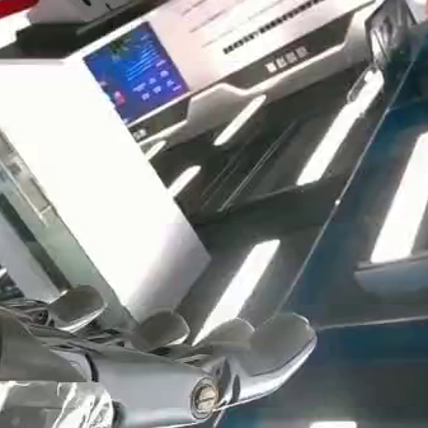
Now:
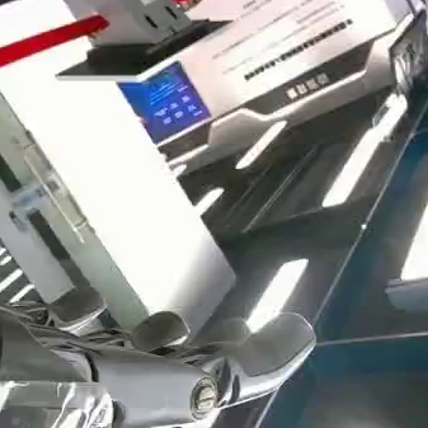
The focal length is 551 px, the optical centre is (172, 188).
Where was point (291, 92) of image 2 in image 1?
[270, 65]
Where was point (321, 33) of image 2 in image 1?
[301, 5]
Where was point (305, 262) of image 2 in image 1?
[277, 243]
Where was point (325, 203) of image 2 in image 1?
[300, 181]
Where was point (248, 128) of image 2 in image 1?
[226, 104]
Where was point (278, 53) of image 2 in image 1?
[257, 26]
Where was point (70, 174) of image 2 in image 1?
[32, 156]
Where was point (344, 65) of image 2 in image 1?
[324, 38]
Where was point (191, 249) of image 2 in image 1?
[163, 231]
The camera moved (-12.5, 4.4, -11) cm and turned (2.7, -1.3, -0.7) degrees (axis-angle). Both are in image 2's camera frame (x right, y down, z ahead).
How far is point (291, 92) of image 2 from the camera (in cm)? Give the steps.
In image 1: (270, 65)
Lens distortion: small
Without the rotation = (270, 65) rotated by (-2.7, 1.3, 0.7) degrees = (283, 93)
Disparity in x = 283 − 291 = -8 px, too small to triangulate
Depth ≈ 729.9 cm
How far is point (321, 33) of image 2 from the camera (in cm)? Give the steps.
In image 1: (301, 5)
Lens distortion: small
Without the rotation = (301, 5) rotated by (-2.7, 1.3, 0.7) degrees = (314, 34)
Disparity in x = 314 − 321 = -7 px, too small to triangulate
Depth ≈ 661.6 cm
